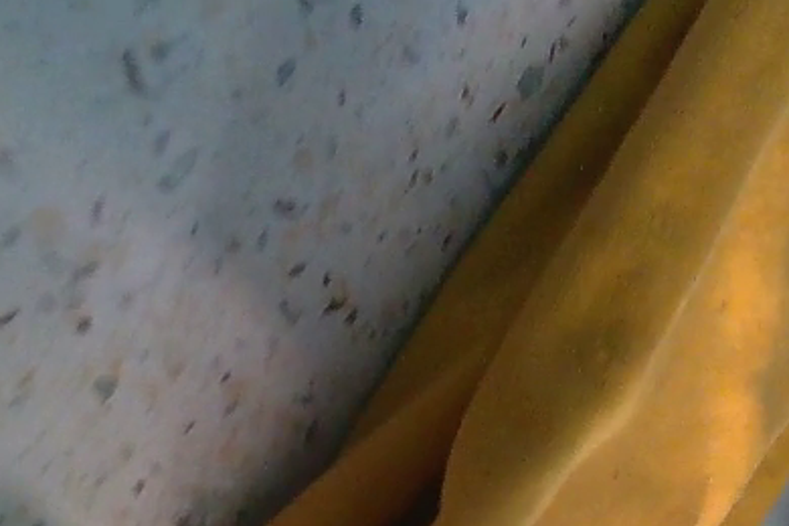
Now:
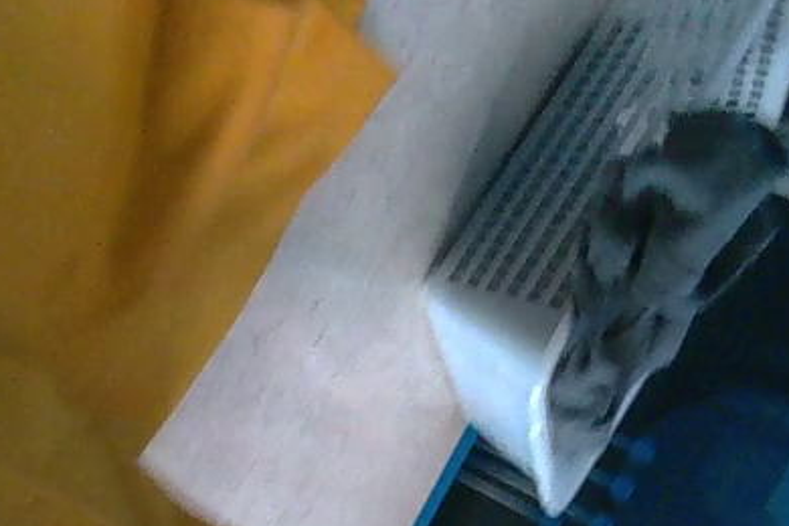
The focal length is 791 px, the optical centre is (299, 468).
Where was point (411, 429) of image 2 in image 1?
out of view
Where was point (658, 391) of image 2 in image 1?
out of view
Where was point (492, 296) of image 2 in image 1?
out of view
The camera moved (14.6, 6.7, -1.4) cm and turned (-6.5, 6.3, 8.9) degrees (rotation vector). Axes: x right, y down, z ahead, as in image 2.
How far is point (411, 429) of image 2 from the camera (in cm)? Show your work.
Same point in image 1: out of view, so can't triangulate
Estimated depth ≈ 58.2 cm
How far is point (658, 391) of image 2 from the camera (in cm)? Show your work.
Same point in image 1: out of view, so can't triangulate
Estimated depth ≈ 68.2 cm
